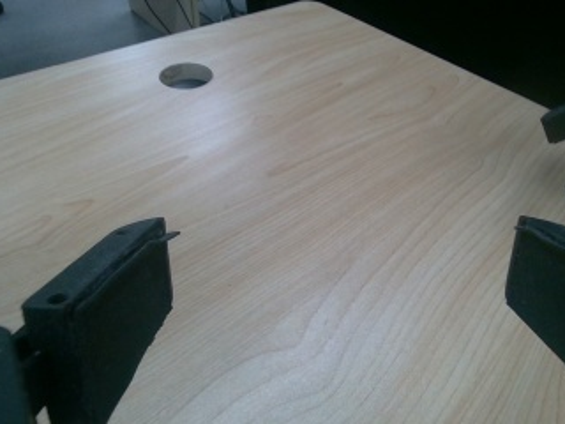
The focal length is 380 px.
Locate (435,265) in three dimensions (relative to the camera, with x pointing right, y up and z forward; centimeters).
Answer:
(9.4, -3.3, 23.2)

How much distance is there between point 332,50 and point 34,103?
11.53 inches

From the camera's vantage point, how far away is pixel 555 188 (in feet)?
0.942

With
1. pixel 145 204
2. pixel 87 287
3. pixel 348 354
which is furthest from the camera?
pixel 145 204

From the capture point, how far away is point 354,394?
179mm

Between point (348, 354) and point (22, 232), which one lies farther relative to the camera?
point (22, 232)

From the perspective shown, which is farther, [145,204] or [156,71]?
[156,71]

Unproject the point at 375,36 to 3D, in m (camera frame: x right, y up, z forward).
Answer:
(0.112, 0.211, 0.453)

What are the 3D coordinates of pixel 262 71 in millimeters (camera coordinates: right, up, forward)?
(-20, 139, 378)

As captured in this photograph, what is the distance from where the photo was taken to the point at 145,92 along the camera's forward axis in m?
0.341

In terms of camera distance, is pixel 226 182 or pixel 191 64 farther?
pixel 191 64

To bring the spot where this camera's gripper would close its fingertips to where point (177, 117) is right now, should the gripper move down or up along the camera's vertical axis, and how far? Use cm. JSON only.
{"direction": "up", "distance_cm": 8.5}

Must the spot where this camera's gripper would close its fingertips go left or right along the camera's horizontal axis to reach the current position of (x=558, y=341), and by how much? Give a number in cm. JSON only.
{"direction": "right", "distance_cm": 4.0}

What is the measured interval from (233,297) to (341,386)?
0.235 ft

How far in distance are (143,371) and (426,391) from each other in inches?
5.33

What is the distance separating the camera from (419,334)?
20.1 cm

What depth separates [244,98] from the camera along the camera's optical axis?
1.128 ft

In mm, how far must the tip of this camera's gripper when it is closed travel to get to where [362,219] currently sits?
147

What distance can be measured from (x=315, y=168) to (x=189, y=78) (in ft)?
0.549

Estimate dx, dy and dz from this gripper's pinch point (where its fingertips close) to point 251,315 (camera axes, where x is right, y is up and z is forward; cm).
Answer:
(-3.1, -4.8, 9.2)

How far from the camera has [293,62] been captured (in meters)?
0.396

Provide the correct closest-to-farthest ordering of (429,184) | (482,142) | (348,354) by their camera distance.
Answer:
(348,354) → (429,184) → (482,142)

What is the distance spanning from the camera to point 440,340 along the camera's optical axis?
19.9 cm

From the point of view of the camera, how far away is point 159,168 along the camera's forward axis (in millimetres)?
276

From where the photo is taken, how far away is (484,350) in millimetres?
196

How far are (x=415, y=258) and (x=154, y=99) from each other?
25.1 centimetres

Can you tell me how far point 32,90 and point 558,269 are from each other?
390 millimetres
